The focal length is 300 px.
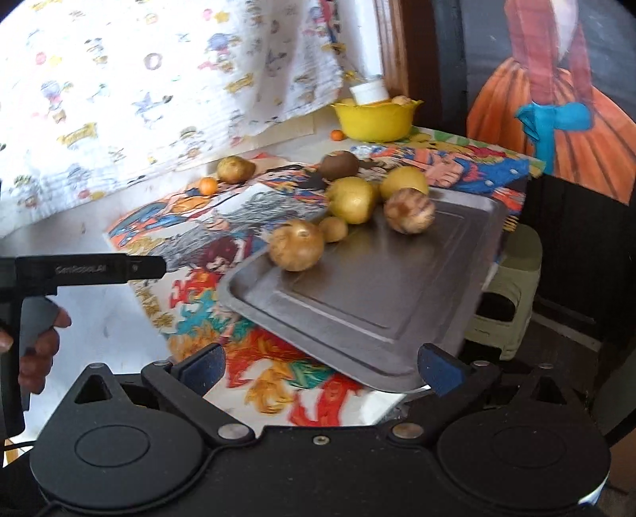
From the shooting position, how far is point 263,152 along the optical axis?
62.7 centimetres

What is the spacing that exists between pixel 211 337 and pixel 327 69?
0.666 metres

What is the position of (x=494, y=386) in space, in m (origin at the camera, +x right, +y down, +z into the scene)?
(0.052, 0.033, 0.073)

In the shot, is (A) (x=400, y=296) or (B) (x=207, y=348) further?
(A) (x=400, y=296)

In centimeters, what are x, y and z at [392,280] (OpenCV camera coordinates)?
(6.2, 0.5, 25.5)

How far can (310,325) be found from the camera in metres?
0.225

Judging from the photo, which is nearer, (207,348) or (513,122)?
(207,348)

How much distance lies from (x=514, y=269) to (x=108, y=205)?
3.103 feet

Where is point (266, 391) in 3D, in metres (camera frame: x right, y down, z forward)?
(-0.033, 0.069, 0.163)

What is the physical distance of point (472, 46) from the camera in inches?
24.41

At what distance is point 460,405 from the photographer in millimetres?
62

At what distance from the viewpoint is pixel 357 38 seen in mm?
652

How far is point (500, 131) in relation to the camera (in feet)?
2.410

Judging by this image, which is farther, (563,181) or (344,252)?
(563,181)

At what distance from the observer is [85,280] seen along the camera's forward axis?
0.139m

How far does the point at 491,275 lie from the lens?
0.744 ft

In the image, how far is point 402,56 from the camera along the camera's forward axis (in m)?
0.620

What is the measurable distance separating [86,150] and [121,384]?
1.541 ft

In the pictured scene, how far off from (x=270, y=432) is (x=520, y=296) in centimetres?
87.0

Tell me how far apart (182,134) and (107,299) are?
0.352 metres

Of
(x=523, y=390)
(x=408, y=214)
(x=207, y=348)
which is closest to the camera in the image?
(x=523, y=390)

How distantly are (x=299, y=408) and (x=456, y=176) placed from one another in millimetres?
419

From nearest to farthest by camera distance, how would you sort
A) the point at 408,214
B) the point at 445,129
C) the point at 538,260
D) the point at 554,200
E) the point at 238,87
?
1. the point at 408,214
2. the point at 238,87
3. the point at 538,260
4. the point at 554,200
5. the point at 445,129
